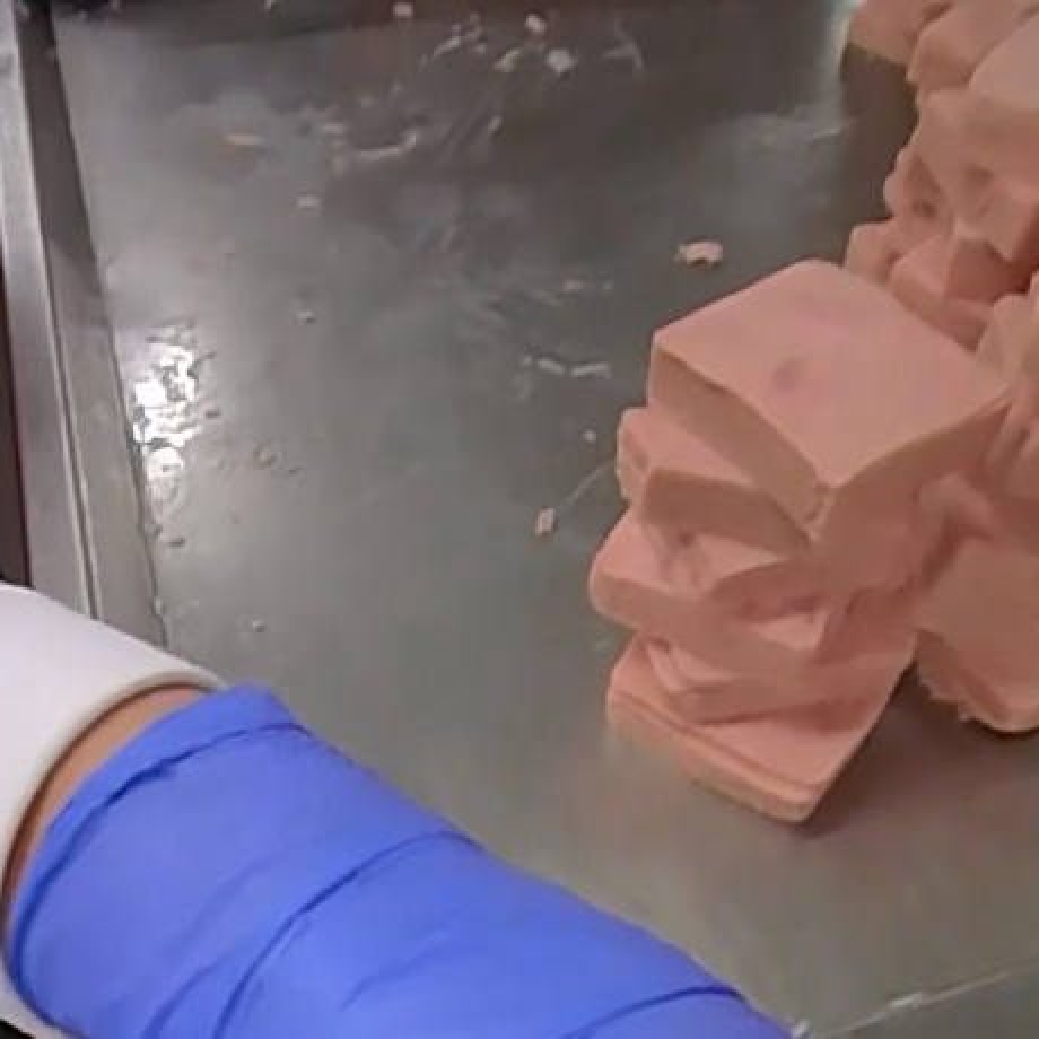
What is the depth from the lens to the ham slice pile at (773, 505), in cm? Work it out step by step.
Edge pixels: (879, 285), (691, 774)
Actual size across the view ≈ 19.6 cm
Size in pixels = √((879 − 691)² + (774 − 285)²) = 524 px
Focal length ≈ 1320 px
Distance from the camera = focal length × actual size / size in pixels = 1320 × 19.6 / 524 = 49.4 cm
